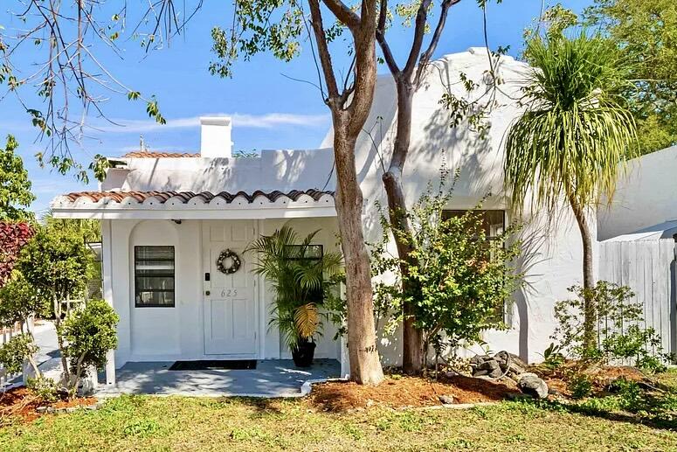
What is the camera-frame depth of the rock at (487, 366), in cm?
821.9
